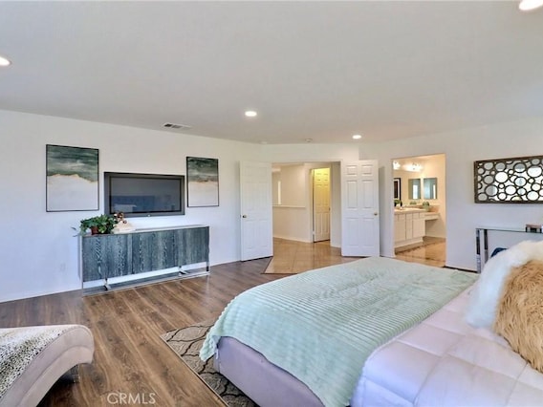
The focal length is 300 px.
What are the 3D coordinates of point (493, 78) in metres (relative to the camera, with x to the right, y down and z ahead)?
(2.08, -1.16, 2.73)

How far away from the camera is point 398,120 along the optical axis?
4265mm

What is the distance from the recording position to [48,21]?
1.91 metres

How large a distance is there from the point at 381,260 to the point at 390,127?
8.82ft

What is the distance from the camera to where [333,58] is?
237cm

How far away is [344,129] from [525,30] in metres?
2.91

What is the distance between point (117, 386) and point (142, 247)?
8.25 ft

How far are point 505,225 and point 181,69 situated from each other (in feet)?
16.1

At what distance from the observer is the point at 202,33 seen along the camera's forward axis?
203cm

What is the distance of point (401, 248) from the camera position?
22.8 feet

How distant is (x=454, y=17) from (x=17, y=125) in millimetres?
4776

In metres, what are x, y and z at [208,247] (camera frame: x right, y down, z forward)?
(-1.05, 0.75, 5.13)

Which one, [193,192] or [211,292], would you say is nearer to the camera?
[211,292]

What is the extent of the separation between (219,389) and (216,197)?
391 cm

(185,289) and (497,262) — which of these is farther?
(185,289)

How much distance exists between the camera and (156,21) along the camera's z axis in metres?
1.89

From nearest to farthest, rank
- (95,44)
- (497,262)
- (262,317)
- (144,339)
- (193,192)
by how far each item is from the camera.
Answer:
1. (497,262)
2. (262,317)
3. (95,44)
4. (144,339)
5. (193,192)

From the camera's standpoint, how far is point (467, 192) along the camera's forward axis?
4.79 meters

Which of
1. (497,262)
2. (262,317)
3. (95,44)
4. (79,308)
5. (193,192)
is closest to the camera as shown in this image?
(497,262)

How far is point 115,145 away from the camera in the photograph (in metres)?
4.54

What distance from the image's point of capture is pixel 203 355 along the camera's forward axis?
2.07 metres

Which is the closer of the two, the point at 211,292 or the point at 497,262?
the point at 497,262

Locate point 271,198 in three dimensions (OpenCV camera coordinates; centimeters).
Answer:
(0, -11, 619)
